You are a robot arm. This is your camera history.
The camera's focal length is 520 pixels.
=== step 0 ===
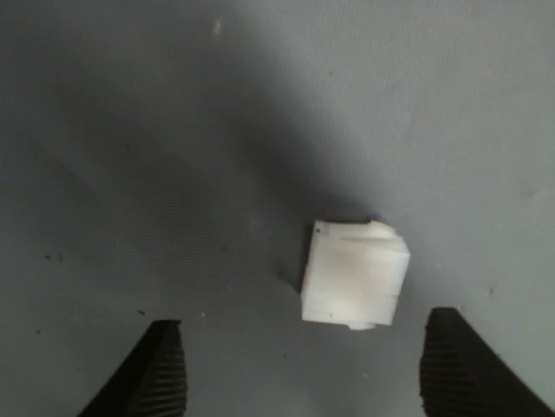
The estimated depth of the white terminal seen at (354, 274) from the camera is 5.4 in.
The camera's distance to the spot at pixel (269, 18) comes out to 4.8 in.
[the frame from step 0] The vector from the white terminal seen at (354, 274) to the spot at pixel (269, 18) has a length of 2.6 in.
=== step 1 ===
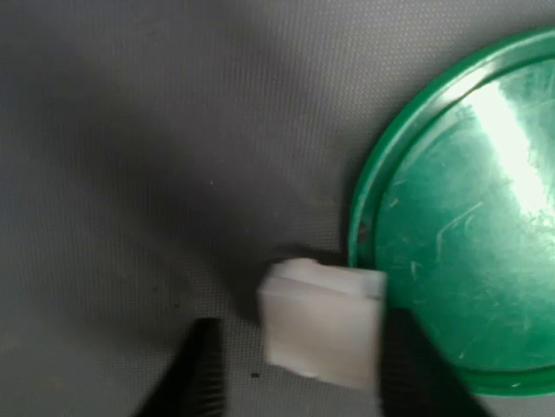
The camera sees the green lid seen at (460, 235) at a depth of 4.6 in.
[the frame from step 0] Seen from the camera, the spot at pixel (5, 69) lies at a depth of 4.9 in.
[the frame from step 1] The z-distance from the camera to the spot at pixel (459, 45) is 4.0 in.
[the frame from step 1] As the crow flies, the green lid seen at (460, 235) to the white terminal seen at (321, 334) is 1.5 in.
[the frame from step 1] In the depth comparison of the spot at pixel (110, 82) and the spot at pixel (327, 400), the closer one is the spot at pixel (110, 82).
